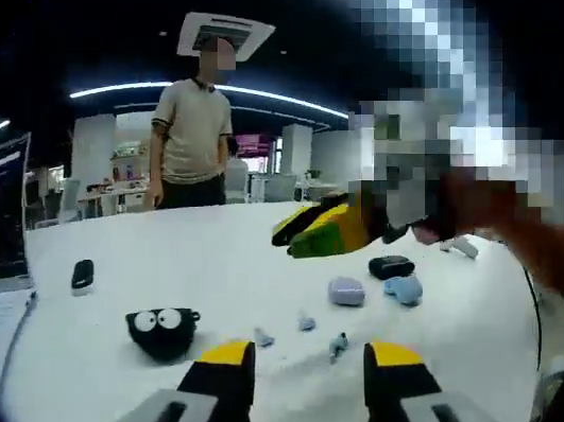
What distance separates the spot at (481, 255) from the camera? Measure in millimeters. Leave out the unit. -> 454
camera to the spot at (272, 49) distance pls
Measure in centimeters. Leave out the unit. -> 233.9
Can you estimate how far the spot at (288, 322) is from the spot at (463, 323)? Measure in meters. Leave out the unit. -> 0.230
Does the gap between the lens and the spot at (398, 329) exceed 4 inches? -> yep
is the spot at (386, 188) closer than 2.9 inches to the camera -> nope
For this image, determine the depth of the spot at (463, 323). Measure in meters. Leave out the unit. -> 0.188
